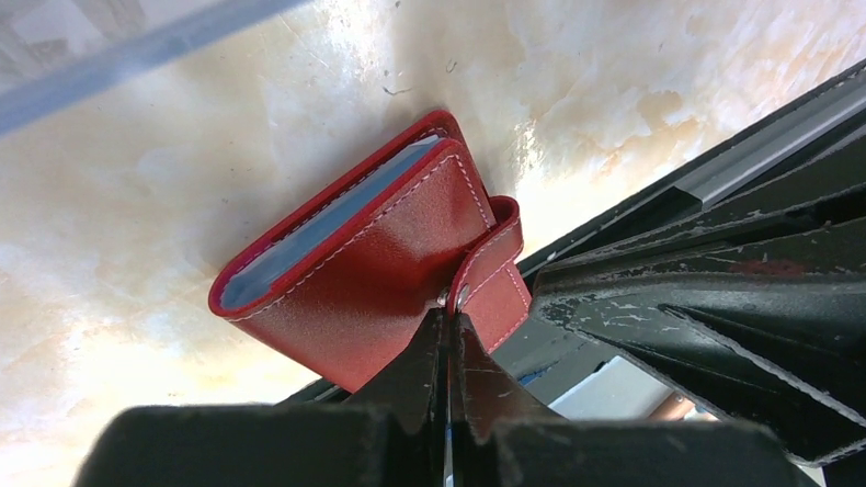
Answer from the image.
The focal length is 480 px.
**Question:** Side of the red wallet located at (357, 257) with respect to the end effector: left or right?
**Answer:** Confirmed: left.

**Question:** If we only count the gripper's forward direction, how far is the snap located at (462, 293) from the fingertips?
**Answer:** The snap located at (462, 293) is 5 millimetres ahead.

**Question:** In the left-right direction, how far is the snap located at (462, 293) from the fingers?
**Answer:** My estimate is 4 millimetres right.

